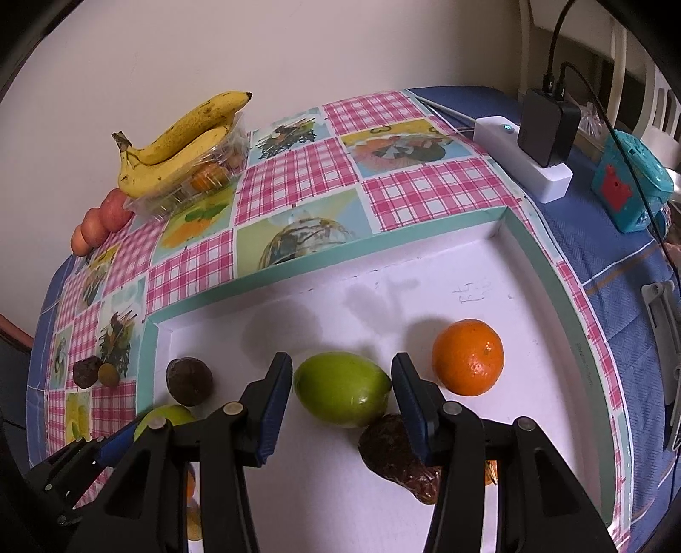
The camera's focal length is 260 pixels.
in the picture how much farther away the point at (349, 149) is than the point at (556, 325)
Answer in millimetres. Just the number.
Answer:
139
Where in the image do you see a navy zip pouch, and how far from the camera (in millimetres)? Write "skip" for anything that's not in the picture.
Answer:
skip
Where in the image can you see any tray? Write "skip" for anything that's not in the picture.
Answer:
(549, 272)
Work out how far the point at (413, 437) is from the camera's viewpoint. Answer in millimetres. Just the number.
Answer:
75
